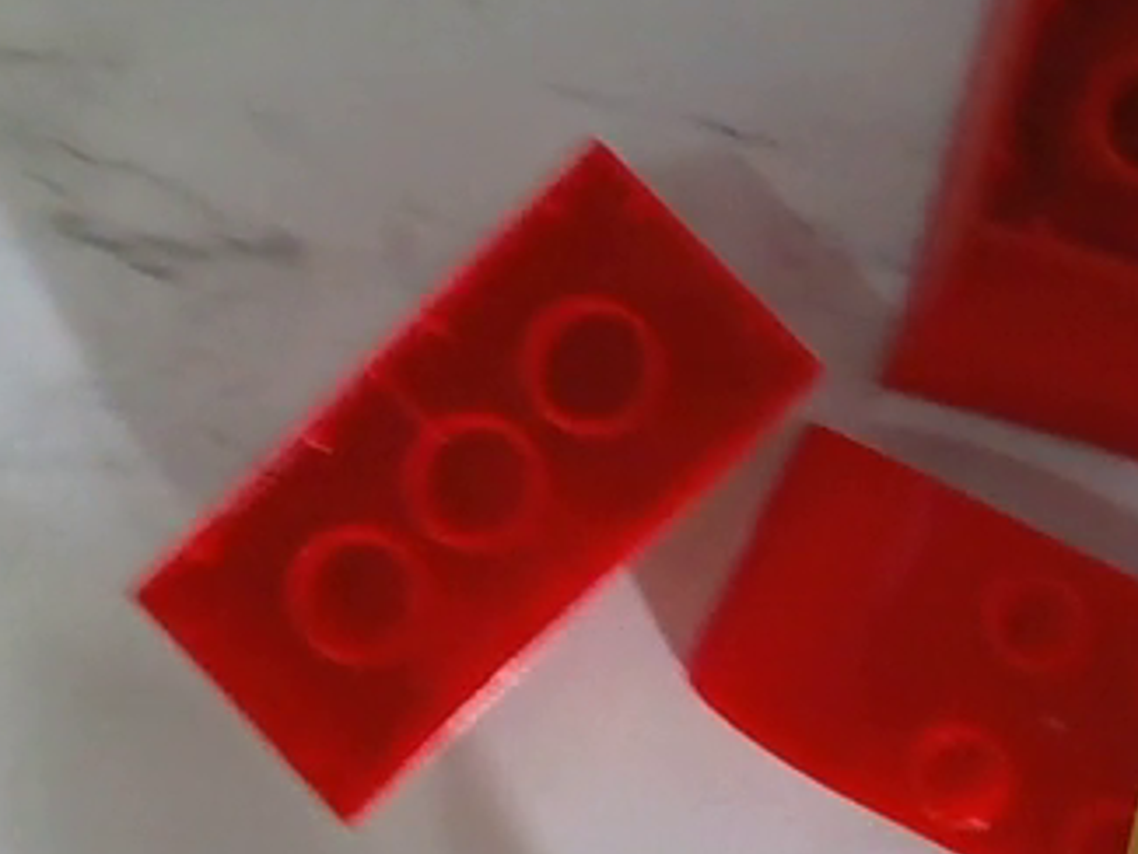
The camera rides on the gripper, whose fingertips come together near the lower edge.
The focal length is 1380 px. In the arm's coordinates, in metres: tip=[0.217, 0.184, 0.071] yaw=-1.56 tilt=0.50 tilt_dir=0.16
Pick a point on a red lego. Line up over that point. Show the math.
Red lego: at (590, 372)
Spot straight below the gripper: (588, 664)
Gap right in the image ≈ 0.001 m
Gap up in the image ≈ 0.032 m
Image right, in the arm's axes = (cos(yaw), sin(yaw)) = (cos(-1.56), sin(-1.56)) = (0.011, -1.000)
Image up, in the arm's axes = (-sin(yaw), cos(yaw)) = (1.000, 0.011)
Move = gap right × image right + gap up × image up = 0.001 × (0.011, -1.000) + 0.032 × (1.000, 0.011) = (0.032, -0.001) m
Target = tip + move = (0.217, 0.184) + (0.032, -0.001) = (0.249, 0.183) m
Length of the move = √(0.032² + (-0.001)²) = 0.032 m
Lined up already (within 0.02 m)? 0.032 ≥ 0.02, so no
